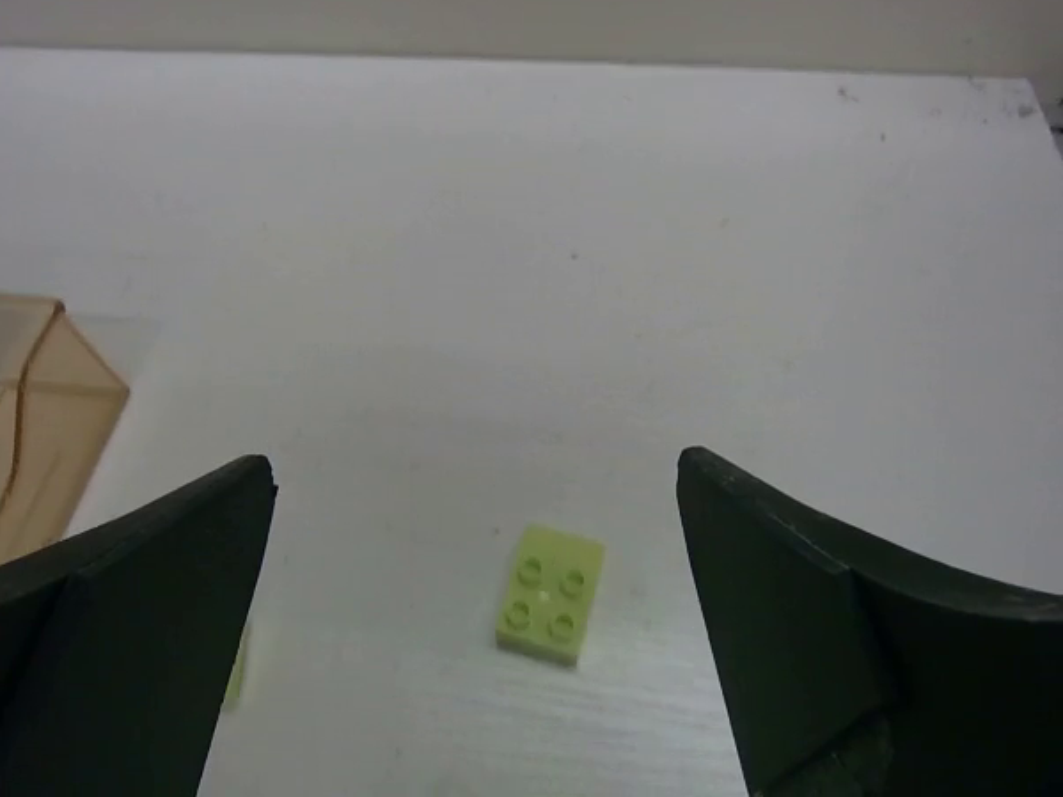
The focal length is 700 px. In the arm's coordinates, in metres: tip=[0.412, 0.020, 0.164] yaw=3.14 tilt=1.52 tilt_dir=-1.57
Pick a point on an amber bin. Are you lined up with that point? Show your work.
Amber bin: pixel (23, 398)
Going straight down, the gripper lands at: (506, 646)
Error right in the image ≈ -0.184 m
Error up in the image ≈ 0.083 m
Image right, in the arm's axes = (cos(yaw), sin(yaw)) = (cos(3.14), sin(3.14)) = (-1.000, 0.002)
Image up, in the arm's axes = (-sin(yaw), cos(yaw)) = (-0.002, -1.000)
Move = error right × image right + error up × image up = -0.184 × (-1.000, 0.002) + 0.083 × (-0.002, -1.000) = (0.184, -0.083) m
Goal = tip + move = (0.412, 0.020) + (0.184, -0.083) = (0.596, -0.063) m
Distance to move = √(0.184² + (-0.083)²) = 0.202 m
Lined up (within 0.02 m)? 0.202 ≥ 0.02, so no
